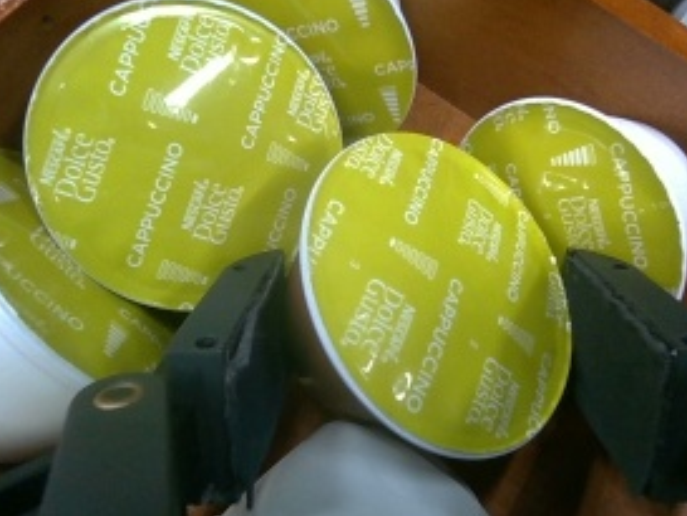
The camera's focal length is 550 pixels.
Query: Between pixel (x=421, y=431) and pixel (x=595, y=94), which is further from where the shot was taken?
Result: pixel (x=595, y=94)
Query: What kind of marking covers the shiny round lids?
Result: The lids carry a repeating pattern of white printed words and small striped symbols.
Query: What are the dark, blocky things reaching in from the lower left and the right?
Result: Gripper fingers
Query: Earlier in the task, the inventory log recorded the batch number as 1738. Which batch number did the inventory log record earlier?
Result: 1738
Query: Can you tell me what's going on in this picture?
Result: Two dark gripper fingers are positioned around one of several green-lidded coffee capsules in a brown wooden container.
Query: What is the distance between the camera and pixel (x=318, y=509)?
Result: 0.072 m
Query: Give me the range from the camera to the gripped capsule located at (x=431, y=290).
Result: 0.078 m
